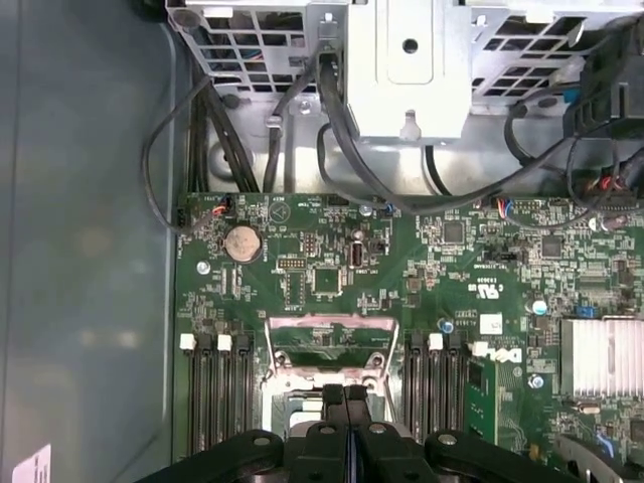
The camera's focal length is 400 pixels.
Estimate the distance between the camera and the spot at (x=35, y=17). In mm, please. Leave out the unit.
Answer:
117
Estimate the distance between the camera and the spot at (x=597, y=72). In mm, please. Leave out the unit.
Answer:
175
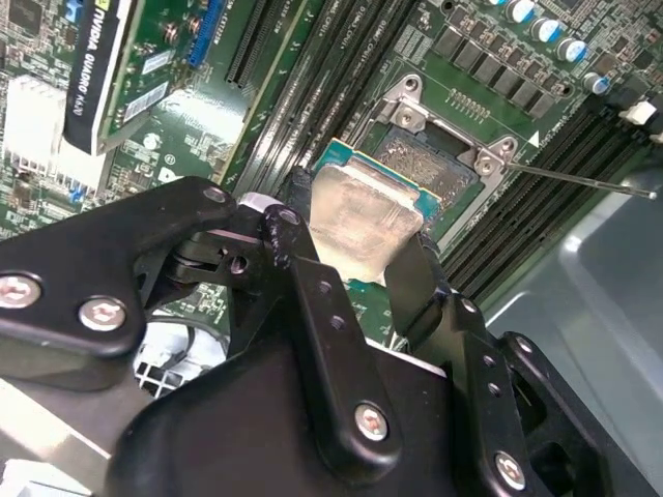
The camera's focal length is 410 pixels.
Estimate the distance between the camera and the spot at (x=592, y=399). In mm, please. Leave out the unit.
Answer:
174
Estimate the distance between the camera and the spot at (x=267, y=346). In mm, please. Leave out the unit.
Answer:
75
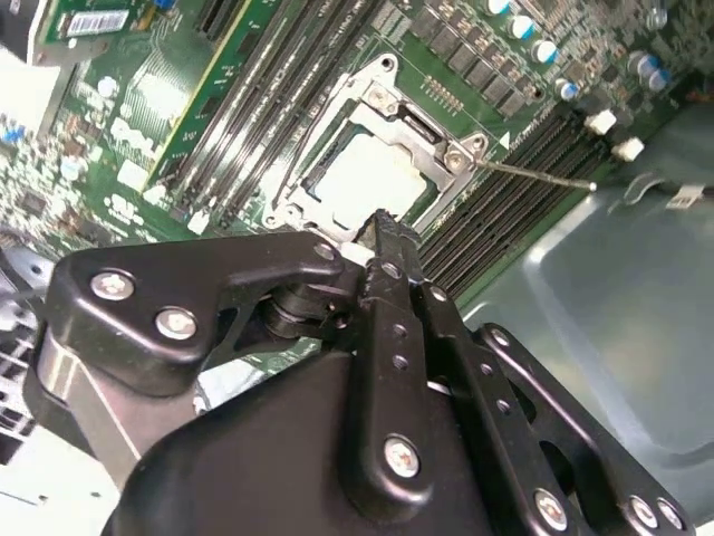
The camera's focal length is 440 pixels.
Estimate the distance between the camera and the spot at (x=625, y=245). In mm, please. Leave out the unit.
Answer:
194
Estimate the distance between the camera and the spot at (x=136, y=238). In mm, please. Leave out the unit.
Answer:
235
